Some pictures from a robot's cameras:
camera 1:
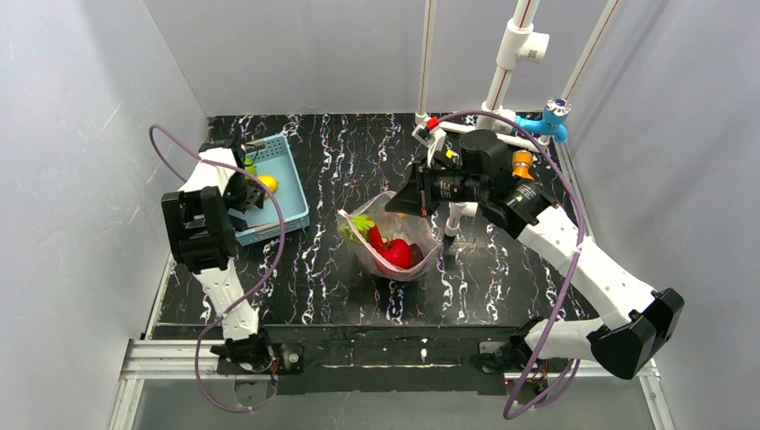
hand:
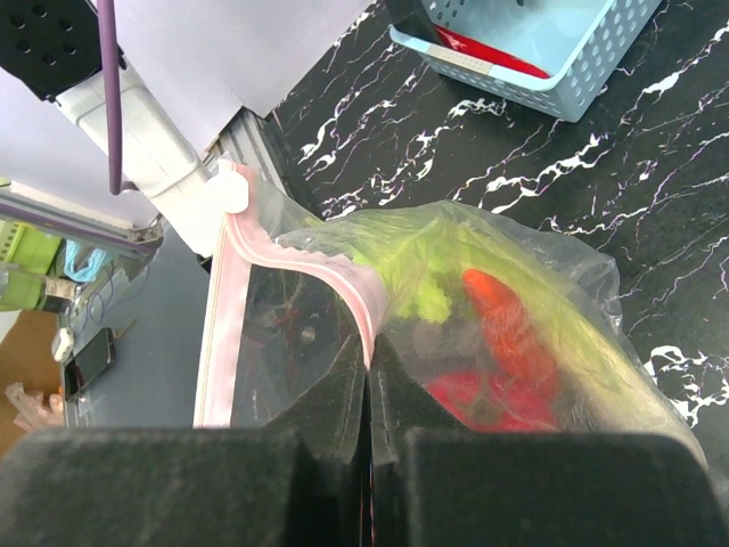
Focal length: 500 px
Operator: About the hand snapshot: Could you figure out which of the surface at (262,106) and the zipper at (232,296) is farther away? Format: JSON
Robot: {"result": "surface at (262,106)"}
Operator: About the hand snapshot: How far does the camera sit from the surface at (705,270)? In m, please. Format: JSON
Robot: {"result_m": 0.364}
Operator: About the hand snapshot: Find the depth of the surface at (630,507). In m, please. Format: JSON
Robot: {"result_m": 0.030}
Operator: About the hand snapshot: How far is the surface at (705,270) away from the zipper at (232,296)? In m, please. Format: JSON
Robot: {"result_m": 0.353}
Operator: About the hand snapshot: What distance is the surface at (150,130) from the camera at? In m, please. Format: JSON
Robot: {"result_m": 0.383}
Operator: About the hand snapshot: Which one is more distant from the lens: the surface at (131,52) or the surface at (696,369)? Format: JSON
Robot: {"result": "surface at (131,52)"}
